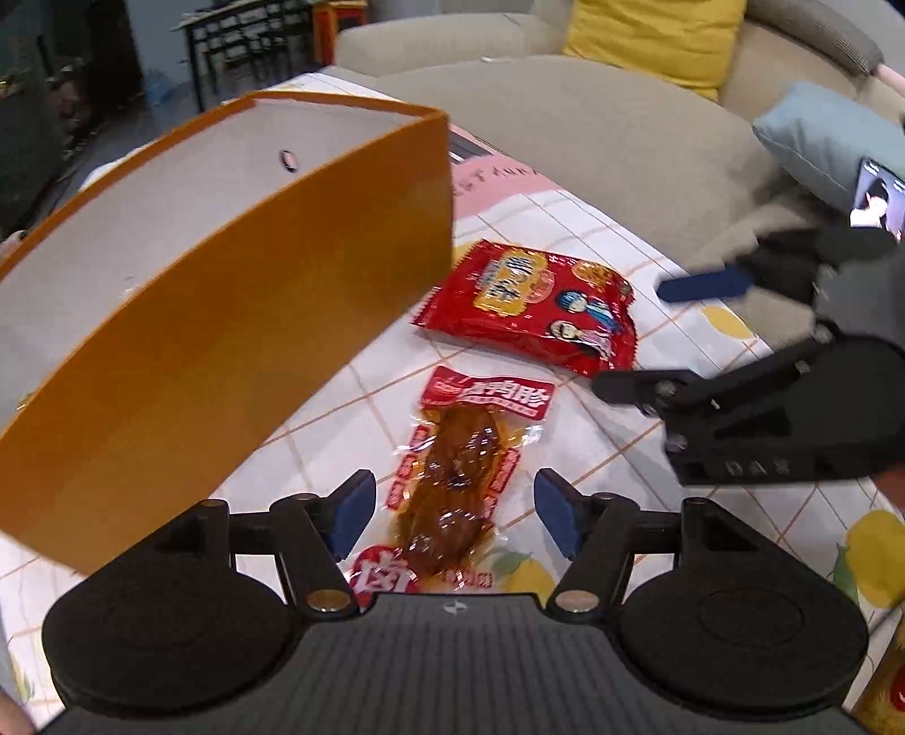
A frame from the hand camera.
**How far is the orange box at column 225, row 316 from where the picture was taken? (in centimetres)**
That's 15.0 centimetres.

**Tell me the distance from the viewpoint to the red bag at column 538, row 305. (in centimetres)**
The depth is 22.8 centimetres.

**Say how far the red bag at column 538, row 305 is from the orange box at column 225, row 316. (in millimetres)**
They're about 159 millimetres apart.

